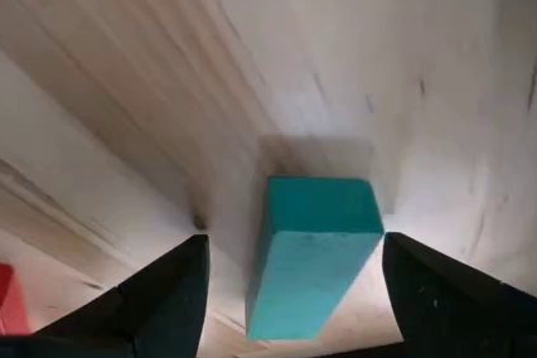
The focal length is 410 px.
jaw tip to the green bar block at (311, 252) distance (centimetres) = 1.9
